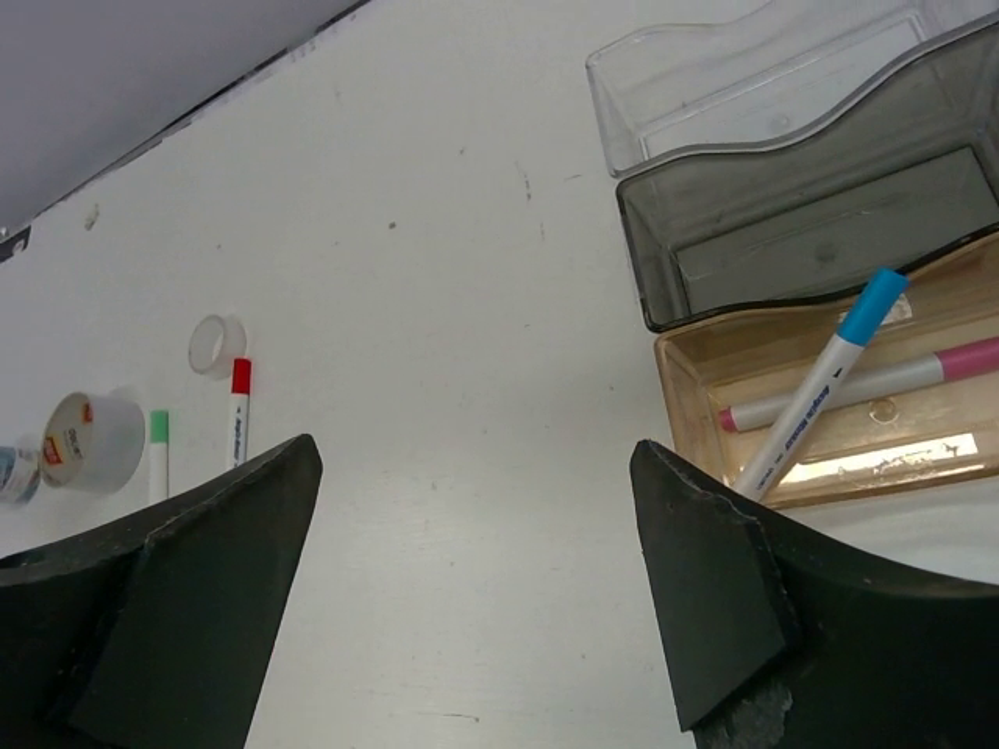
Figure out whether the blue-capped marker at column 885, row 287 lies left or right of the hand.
Right

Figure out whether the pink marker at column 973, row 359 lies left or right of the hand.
Right

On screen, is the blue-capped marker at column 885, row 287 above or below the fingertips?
Above

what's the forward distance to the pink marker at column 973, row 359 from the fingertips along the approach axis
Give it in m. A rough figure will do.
Approximately 0.08 metres

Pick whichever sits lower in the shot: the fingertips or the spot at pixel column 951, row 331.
The fingertips

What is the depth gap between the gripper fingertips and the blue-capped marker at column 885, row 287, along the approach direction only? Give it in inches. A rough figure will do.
Approximately 4 inches

